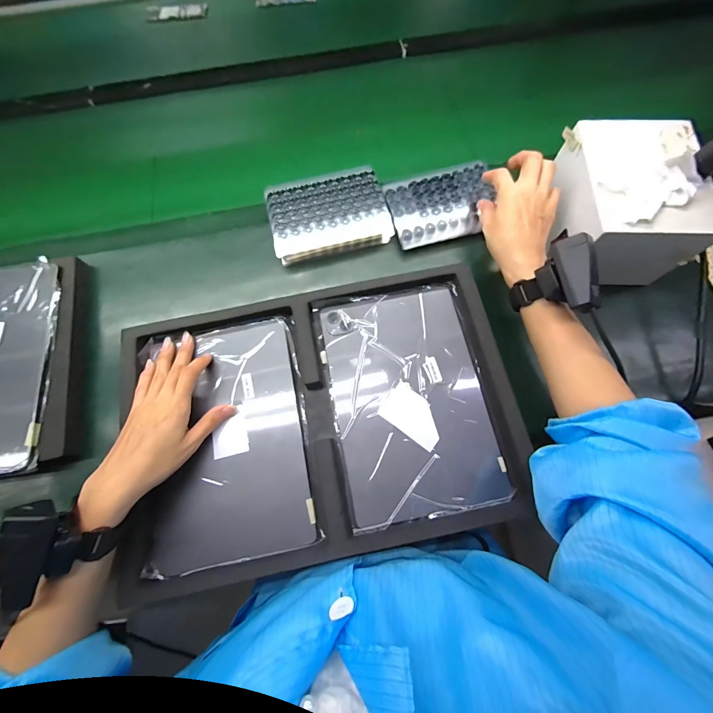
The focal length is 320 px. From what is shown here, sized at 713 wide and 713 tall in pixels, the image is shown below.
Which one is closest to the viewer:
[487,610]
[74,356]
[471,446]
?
[487,610]

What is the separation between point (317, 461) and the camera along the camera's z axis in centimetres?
34.7

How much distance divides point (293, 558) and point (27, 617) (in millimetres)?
214

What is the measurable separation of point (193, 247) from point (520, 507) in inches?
20.35

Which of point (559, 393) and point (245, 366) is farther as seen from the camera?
point (245, 366)

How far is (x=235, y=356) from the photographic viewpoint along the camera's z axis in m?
0.39

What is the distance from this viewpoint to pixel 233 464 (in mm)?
360

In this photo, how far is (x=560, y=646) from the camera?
0.574 ft

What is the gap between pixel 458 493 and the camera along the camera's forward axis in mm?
339

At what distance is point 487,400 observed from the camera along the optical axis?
0.37 metres

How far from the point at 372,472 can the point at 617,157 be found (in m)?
0.43

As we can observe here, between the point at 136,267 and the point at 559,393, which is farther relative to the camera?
the point at 136,267

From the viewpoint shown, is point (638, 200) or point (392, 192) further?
point (392, 192)

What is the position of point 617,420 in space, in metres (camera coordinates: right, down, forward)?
(0.215, 0.052, 0.265)

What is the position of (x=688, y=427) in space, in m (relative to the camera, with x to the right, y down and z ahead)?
(0.272, 0.058, 0.264)

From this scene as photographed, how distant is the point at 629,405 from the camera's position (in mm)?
268

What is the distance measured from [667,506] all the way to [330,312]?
340mm

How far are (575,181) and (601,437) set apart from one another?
0.29 m

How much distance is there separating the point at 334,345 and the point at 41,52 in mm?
1002

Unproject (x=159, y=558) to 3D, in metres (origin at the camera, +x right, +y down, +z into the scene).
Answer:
(-0.206, 0.211, 0.336)

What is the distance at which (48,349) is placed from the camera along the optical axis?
1.268 feet

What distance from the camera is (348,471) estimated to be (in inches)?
13.70

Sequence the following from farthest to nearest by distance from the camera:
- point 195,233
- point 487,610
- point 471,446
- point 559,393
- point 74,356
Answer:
point 195,233
point 74,356
point 471,446
point 559,393
point 487,610
